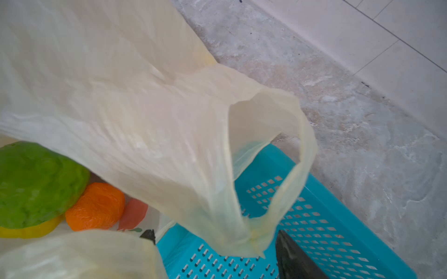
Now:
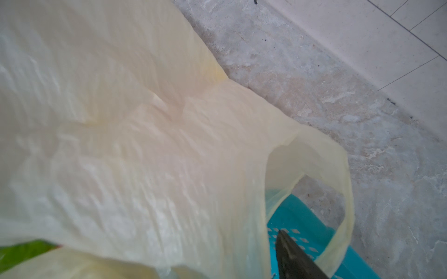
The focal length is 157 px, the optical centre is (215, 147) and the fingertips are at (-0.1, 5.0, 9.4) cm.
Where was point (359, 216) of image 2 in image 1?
[339, 181]
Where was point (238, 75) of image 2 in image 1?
[227, 64]
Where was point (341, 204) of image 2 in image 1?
[323, 171]
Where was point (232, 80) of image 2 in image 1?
[220, 64]
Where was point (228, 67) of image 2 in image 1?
[218, 57]
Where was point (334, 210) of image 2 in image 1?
[317, 176]
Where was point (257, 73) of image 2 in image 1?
[245, 62]
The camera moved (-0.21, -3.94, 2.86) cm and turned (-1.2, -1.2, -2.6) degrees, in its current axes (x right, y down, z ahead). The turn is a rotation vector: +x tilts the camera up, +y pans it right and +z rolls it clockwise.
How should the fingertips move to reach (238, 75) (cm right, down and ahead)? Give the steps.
In image 1: (227, 64)
Lens distortion: small, but non-square pixels can throw off triangulation
Estimated depth: about 27.1 cm
Right of the camera: about 3.9 cm
Down from the camera: about -11.7 cm
From the fingertips = (right, down, depth) - fingertips = (3.9, -11.7, 27.1) - (-0.1, 5.0, 9.4) = (4.0, -16.7, 17.7) cm
Would closing now pinch that exact spot? no
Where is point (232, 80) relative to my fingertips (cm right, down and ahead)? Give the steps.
In image 1: (220, 64)
Lens distortion: small, but non-square pixels can throw off triangulation
Estimated depth: about 26.5 cm
Right of the camera: about 2.9 cm
Down from the camera: about -10.7 cm
From the fingertips = (right, down, depth) - fingertips = (2.9, -10.7, 26.5) - (-0.1, 5.0, 9.4) = (3.0, -15.7, 17.1) cm
Would closing now pinch that exact spot? no
